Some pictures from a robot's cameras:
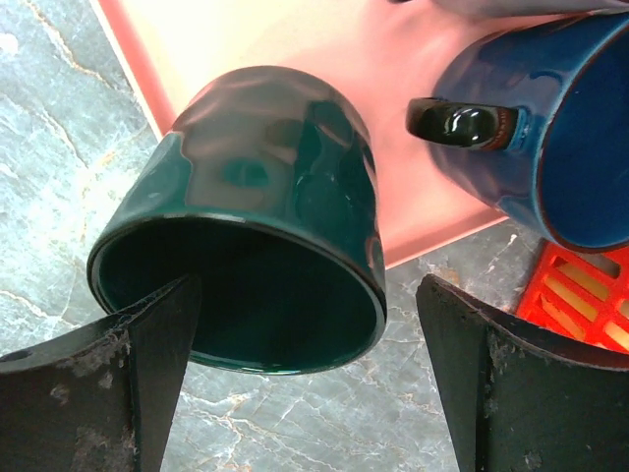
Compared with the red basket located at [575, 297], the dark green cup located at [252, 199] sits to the left in the photo.
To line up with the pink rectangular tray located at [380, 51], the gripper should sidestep right.
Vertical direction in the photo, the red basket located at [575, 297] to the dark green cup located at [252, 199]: up.
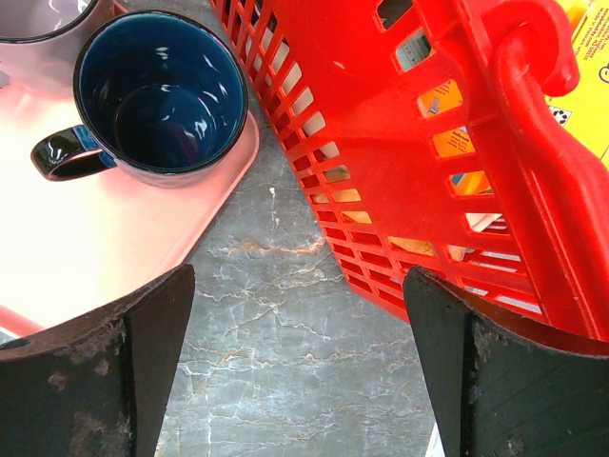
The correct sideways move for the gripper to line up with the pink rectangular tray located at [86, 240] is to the left.
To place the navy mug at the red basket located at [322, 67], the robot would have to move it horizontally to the right in the image.
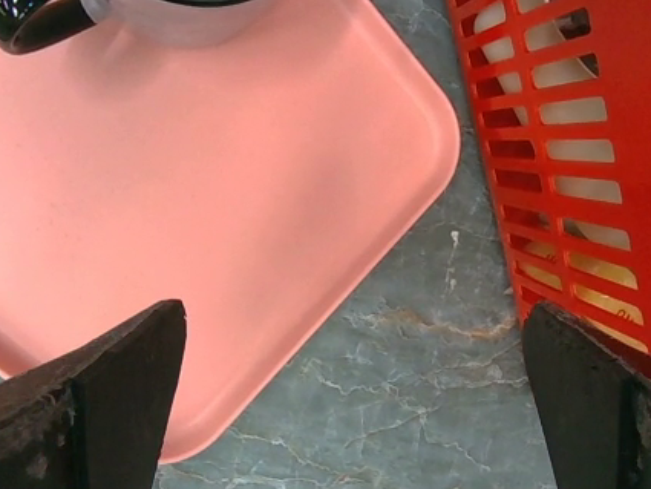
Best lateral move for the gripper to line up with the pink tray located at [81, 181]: left.
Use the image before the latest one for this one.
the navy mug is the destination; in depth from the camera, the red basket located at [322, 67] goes farther
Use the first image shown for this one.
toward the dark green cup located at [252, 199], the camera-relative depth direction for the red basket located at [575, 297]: closer
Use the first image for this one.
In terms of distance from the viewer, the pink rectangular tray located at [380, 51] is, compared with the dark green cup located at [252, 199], farther.
